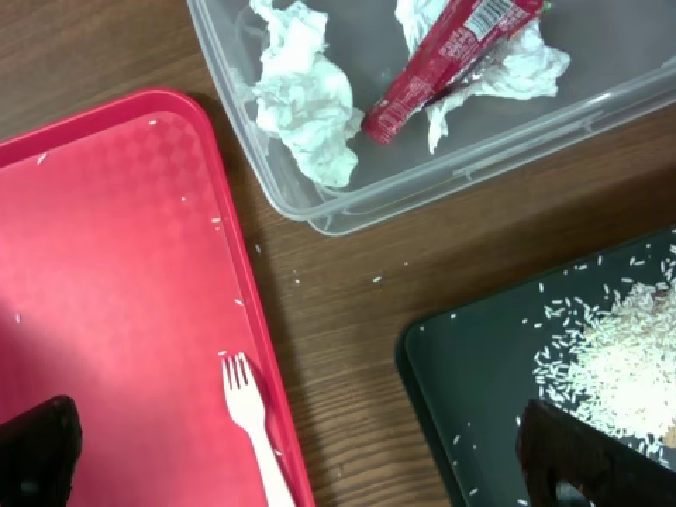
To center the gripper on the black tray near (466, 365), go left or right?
right
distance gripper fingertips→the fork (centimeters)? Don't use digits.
twenty-five centimetres
